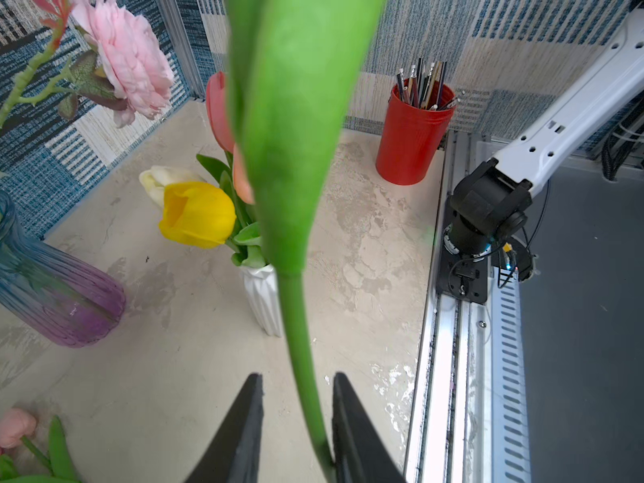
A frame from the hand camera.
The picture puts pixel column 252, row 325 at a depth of 41 cm.
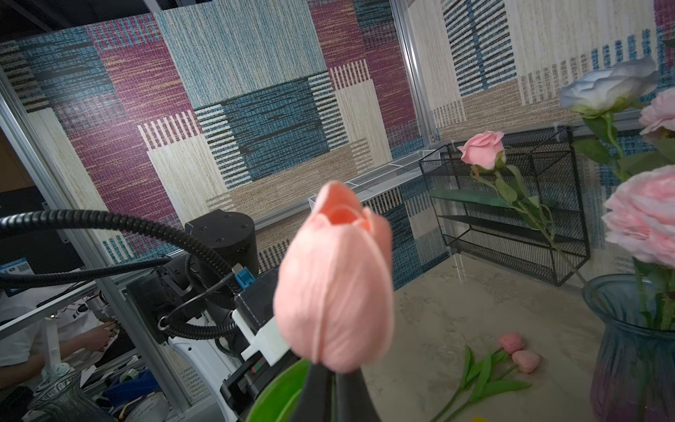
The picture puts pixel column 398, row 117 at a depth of 82 cm.
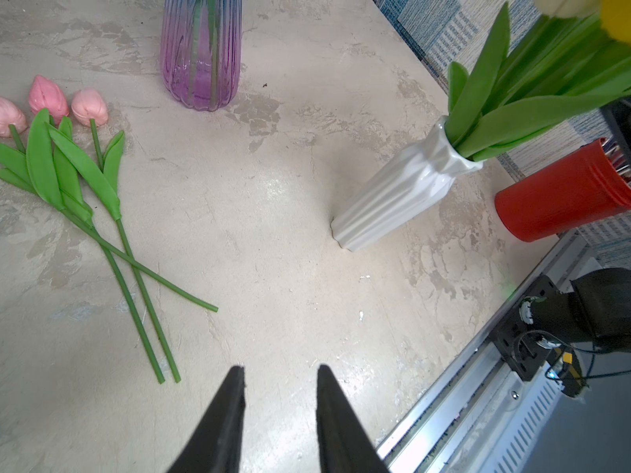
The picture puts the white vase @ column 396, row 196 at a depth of 27 cm.
